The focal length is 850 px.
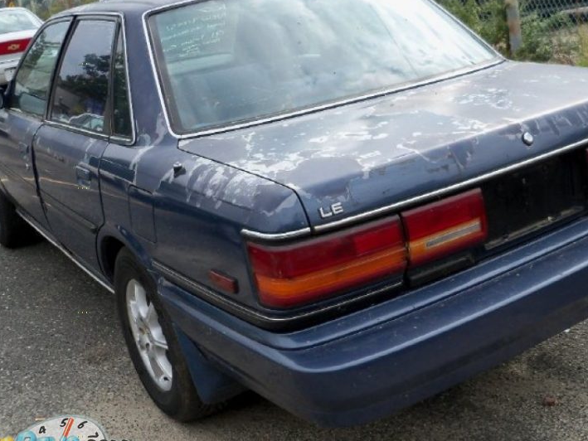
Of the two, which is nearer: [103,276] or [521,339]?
[521,339]

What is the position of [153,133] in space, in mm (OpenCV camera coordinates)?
(-524, -326, 3164)

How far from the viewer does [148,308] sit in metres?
3.37

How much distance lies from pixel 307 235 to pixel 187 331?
2.41 feet

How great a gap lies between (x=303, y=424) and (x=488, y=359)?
97 cm

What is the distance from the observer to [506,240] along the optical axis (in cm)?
275

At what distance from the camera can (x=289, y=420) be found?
3.36m

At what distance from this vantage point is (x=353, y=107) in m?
3.19

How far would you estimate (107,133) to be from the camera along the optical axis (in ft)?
11.5

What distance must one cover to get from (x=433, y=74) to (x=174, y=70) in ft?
3.45

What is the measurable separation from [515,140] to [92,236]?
193cm

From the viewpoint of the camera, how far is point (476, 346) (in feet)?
8.38

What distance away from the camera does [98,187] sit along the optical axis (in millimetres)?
3482

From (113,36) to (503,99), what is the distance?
5.50 feet

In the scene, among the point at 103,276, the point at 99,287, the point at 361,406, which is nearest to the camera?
the point at 361,406

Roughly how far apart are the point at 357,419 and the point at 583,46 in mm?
5962

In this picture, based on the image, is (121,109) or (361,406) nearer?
(361,406)

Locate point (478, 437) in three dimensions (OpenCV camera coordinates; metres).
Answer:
(0.66, 0.78, 3.05)

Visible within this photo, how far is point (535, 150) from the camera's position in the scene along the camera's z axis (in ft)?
8.88

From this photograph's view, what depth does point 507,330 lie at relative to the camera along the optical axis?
260 cm

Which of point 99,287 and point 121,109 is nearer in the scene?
point 121,109

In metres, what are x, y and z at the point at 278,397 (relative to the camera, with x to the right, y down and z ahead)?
(-0.05, 0.53, 2.56)

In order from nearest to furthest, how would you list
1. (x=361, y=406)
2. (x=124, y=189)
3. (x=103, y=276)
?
1. (x=361, y=406)
2. (x=124, y=189)
3. (x=103, y=276)
